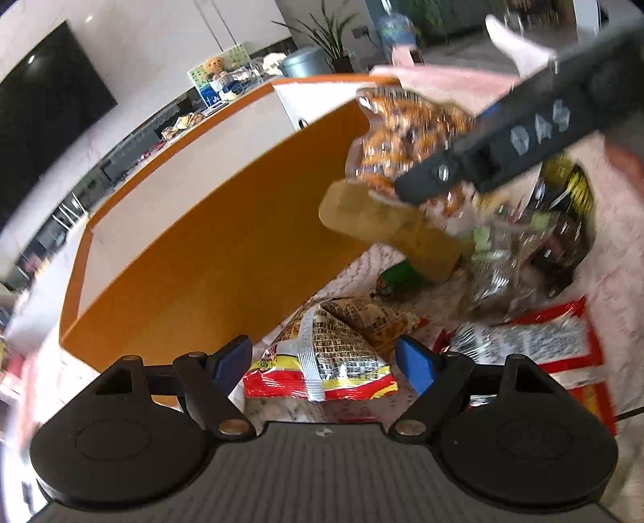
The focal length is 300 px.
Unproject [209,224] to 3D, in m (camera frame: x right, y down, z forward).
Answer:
(-0.063, -0.025, 0.157)

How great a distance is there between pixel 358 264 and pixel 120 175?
182.2 centimetres

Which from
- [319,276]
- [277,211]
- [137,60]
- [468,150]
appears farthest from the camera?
[137,60]

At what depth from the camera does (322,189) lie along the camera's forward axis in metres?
0.190

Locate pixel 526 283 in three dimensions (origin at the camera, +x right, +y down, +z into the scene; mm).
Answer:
(118, 8, 146)

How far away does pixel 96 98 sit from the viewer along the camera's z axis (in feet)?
3.422

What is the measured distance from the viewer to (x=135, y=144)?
1.417 m

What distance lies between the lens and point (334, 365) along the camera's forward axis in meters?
0.128

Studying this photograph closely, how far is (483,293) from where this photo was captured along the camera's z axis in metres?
0.146

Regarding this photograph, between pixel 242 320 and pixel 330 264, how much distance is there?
79 mm

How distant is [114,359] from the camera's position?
157 mm

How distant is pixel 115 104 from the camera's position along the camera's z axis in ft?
3.739

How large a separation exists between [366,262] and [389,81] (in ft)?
0.461

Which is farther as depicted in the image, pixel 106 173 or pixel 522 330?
pixel 106 173

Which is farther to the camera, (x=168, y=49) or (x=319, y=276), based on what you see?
(x=168, y=49)

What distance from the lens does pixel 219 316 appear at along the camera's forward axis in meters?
0.193

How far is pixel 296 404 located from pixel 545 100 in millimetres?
167

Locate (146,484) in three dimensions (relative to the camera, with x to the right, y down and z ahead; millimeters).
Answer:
(-34, 41, 39)

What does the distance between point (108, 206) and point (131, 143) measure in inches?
62.22

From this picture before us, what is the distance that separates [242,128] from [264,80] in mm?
1485

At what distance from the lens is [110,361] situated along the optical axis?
15.6 centimetres

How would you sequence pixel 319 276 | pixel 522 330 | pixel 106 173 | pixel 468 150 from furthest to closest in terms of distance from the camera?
pixel 106 173 → pixel 319 276 → pixel 522 330 → pixel 468 150

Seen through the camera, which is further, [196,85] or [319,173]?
[196,85]
